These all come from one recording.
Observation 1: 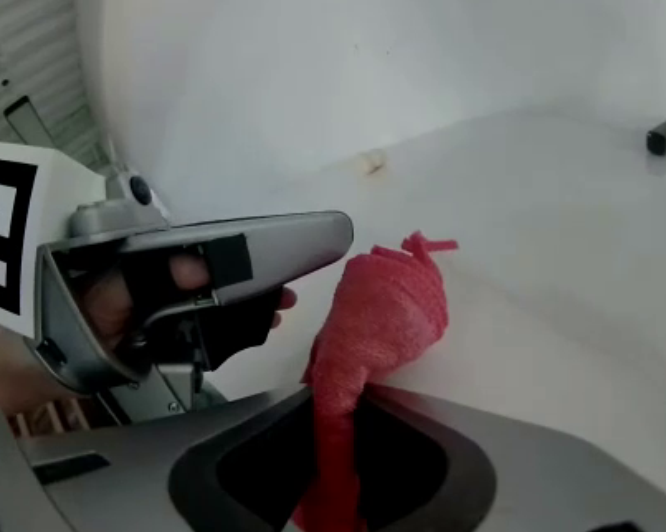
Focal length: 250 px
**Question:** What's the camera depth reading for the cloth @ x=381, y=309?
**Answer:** Approximately 10.1 centimetres

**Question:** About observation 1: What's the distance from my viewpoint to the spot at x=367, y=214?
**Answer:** Approximately 33.4 centimetres

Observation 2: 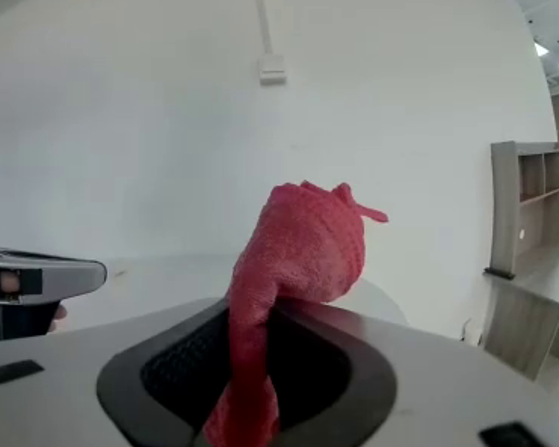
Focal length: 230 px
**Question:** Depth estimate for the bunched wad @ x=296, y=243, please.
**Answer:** Approximately 10.3 centimetres

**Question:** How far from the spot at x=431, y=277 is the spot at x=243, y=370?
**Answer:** Approximately 97.3 centimetres

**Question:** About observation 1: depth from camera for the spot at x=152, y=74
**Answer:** Approximately 79.1 centimetres

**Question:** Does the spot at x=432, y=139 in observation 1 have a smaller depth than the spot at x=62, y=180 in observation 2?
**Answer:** Yep

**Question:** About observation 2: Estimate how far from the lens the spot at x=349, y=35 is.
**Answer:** Approximately 62.9 centimetres

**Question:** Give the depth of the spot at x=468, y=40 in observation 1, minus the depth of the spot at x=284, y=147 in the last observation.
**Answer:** -40.2 centimetres

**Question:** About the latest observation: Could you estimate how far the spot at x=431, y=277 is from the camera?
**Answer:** Approximately 83.6 centimetres

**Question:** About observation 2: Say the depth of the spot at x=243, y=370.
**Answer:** Approximately 9.7 centimetres

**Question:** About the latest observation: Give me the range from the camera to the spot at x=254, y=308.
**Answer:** Approximately 9.2 centimetres

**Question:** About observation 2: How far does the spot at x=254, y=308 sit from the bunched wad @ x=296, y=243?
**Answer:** Approximately 3.3 centimetres

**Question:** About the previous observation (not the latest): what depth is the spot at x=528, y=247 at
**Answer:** Approximately 15.3 centimetres

